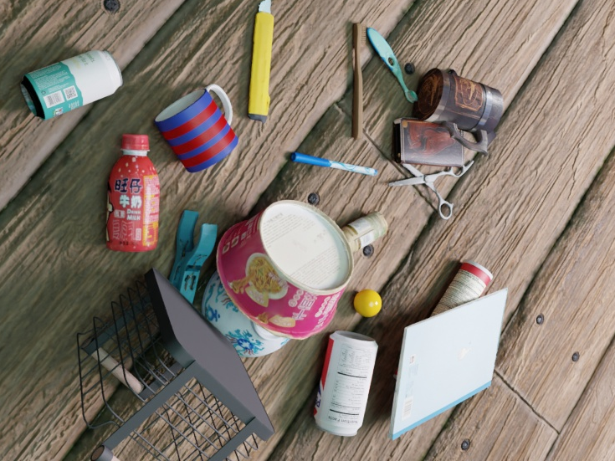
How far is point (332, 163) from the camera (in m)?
1.084
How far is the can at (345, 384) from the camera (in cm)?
108.8
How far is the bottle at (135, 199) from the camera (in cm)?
91.5
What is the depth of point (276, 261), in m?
0.931
